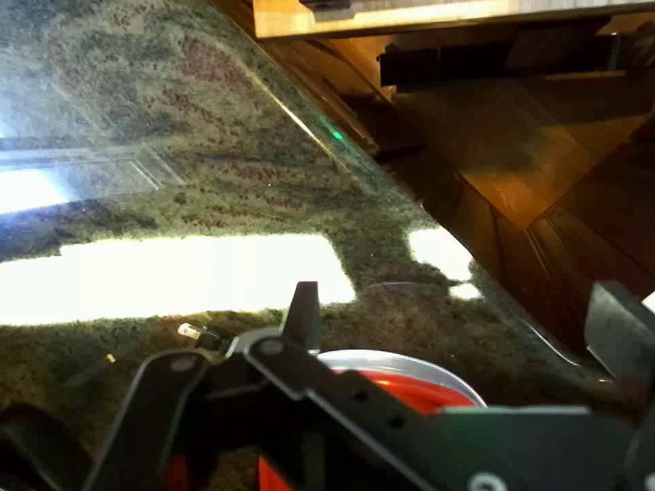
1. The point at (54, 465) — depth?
0.480 metres
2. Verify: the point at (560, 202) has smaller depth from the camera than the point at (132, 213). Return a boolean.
False
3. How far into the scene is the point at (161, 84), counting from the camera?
0.401 metres
